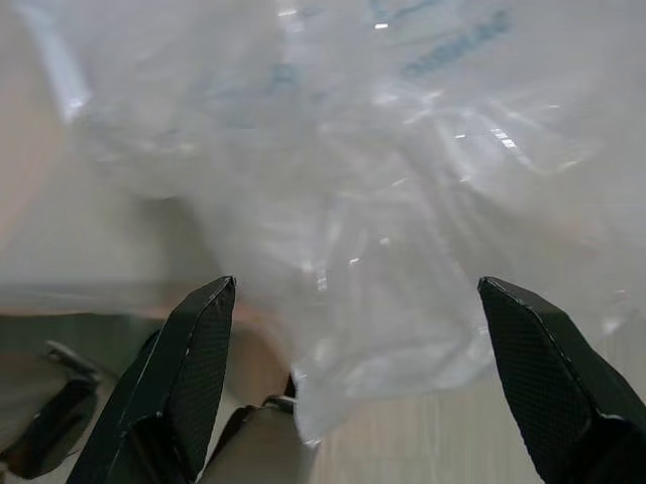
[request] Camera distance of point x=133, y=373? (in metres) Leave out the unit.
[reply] 0.071
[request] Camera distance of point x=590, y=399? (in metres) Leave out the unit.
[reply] 0.066
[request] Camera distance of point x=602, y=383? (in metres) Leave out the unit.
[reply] 0.068
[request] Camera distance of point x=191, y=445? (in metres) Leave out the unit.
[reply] 0.074
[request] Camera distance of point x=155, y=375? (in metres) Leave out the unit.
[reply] 0.070
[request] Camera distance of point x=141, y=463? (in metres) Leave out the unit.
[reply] 0.065
